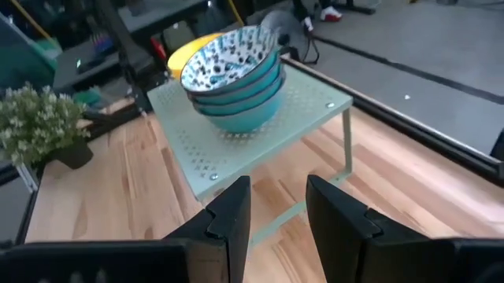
In the photo, does the yellow bowl located at (181,56) appear to the left of the hand?
(A) No
(B) Yes
B
How much lateral travel brings the tool tip in line with the top patterned bowl located at (233,60)?
(A) 4 cm to the right
(B) 4 cm to the left
B
tcp to the top patterned bowl located at (233,60) along the approach axis, how far
(A) 26 cm
(B) 46 cm
(C) 80 cm
(D) 140 cm
A
From the gripper's perspective, how far above or below its aim is the top patterned bowl located at (233,60)?
(A) 4 cm down
(B) 4 cm up
B
How much reach is still needed along the approach axis to get level with the yellow bowl located at (181,56)?
(A) 38 cm
(B) 72 cm
A
Measure how far the yellow bowl located at (181,56) sits above or below the gripper's centerline in the wrist view.
(A) 4 cm up
(B) 4 cm down
A
